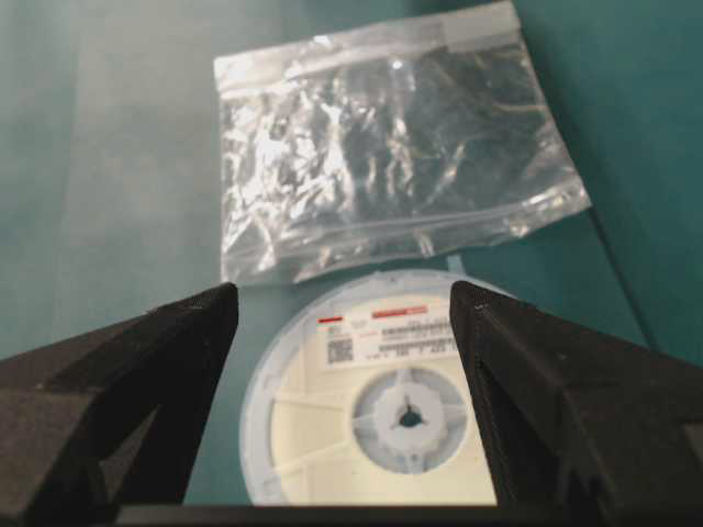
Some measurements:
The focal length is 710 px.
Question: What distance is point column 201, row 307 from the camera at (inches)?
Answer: 5 inches, roughly.

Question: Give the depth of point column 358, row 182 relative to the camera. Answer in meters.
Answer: About 0.45 meters from the camera.

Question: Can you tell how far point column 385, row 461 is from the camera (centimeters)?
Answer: Estimated at 35 centimeters.

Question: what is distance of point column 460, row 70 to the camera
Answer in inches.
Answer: I'd estimate 19 inches.

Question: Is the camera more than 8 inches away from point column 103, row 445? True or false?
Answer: false

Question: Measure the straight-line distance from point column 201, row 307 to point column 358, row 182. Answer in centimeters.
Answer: My estimate is 33 centimeters.

